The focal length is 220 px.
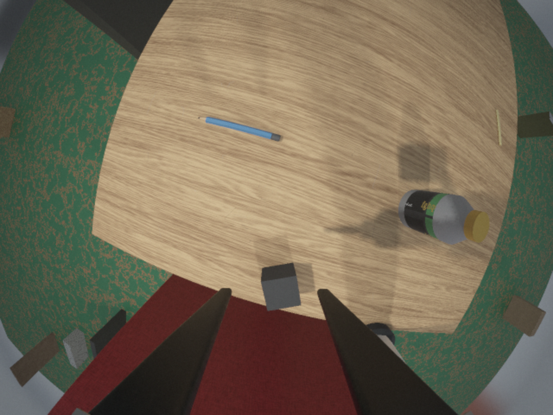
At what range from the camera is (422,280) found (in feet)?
0.948

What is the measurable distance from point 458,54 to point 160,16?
146.9cm

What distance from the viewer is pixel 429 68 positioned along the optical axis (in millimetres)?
244

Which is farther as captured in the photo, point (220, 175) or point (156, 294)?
point (156, 294)

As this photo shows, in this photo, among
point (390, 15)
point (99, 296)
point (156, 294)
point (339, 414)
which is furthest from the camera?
point (99, 296)

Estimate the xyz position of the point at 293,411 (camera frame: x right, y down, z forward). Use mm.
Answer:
(40, 480, 369)

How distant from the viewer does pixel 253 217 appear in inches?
10.62

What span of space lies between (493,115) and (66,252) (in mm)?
2400

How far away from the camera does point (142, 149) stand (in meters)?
0.254

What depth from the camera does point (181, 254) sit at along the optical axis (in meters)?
0.275

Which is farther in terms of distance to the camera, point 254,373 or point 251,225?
point 254,373

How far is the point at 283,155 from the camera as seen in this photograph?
26.0 cm

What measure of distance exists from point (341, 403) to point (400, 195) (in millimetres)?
555

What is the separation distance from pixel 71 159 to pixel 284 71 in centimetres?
178.2

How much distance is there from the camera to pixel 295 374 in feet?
1.646

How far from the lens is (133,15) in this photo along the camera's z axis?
0.666 m

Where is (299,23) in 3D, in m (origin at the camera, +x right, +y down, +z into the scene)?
(0.032, -0.254, 0.235)
